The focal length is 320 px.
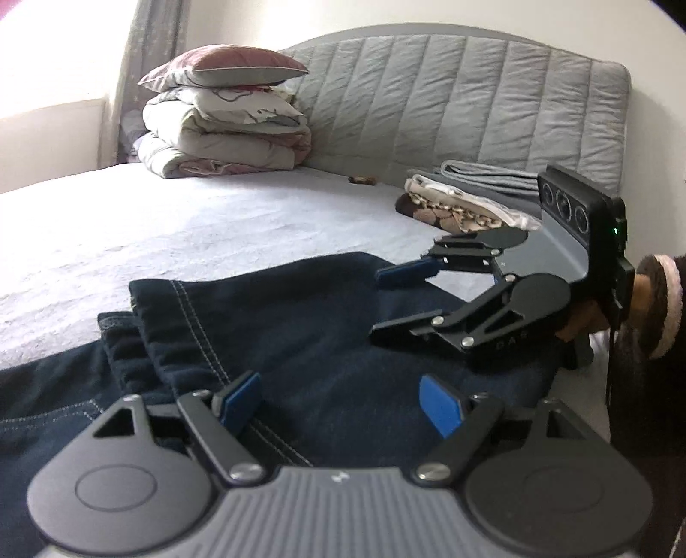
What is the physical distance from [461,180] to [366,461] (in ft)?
1.830

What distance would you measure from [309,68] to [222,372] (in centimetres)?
139.0

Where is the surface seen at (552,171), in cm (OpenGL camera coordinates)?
(15.4, 9.4, -18.1)

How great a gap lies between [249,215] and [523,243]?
0.415m

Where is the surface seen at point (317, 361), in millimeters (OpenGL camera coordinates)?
(-13, -33, -176)

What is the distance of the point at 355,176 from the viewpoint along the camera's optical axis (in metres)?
1.009

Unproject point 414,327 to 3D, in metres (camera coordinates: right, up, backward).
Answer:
(0.047, -0.016, -0.200)

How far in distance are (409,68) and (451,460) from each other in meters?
1.136

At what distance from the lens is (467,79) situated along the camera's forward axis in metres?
0.736

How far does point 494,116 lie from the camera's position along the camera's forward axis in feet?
2.327

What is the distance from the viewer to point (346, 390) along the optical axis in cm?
16.0

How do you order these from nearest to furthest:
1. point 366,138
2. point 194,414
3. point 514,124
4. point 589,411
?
point 194,414, point 589,411, point 514,124, point 366,138

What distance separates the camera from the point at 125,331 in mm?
150

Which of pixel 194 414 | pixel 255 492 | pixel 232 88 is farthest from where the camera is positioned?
pixel 232 88

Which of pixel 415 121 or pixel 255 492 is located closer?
pixel 255 492

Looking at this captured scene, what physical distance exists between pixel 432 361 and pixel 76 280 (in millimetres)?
331

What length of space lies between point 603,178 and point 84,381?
961 millimetres

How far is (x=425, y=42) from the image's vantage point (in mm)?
786

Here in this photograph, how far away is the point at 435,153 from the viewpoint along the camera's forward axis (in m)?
0.832

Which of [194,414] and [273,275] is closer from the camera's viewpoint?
[194,414]

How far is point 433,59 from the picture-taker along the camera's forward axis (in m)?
0.785

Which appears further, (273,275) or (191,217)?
(191,217)

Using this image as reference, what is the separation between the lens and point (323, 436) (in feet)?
0.437
